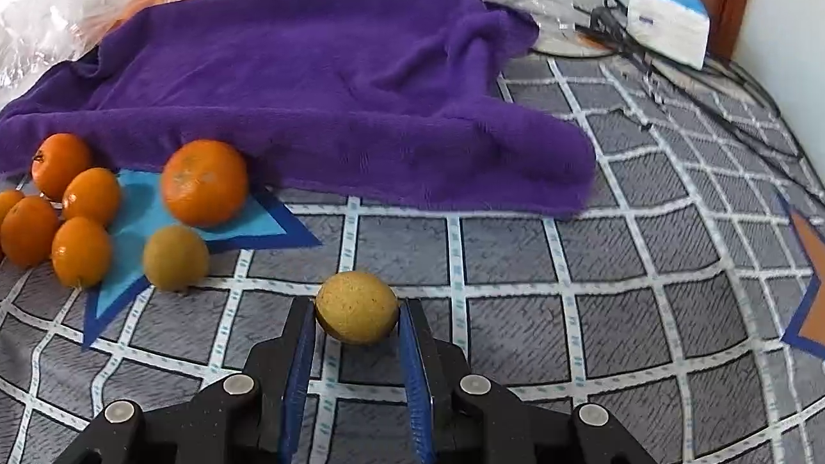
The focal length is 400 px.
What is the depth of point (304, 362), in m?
0.091
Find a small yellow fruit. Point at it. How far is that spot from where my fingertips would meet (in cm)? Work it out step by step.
Where the fingertips would meet: pixel (359, 318), depth: about 12.9 cm
Small yellow fruit: pixel (357, 307), depth: about 11.1 cm
Forward = object depth - fingertip depth = 11.1 - 12.9 = -1.8 cm
Right of the fingertips: about -0.1 cm
Down from the fingertips: about -0.8 cm
Straight-line distance = sqrt(forward^2 + right^2 + down^2) = sqrt((-1.8)^2 + (-0.1)^2 + (-0.8)^2) = 2.0 cm
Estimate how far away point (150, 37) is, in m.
0.332
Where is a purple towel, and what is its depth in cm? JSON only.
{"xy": [324, 88], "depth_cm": 23.0}
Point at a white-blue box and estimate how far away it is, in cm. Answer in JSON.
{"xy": [667, 25], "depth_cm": 25.5}
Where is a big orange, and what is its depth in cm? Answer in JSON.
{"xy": [203, 182], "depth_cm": 15.6}
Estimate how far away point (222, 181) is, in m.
0.159
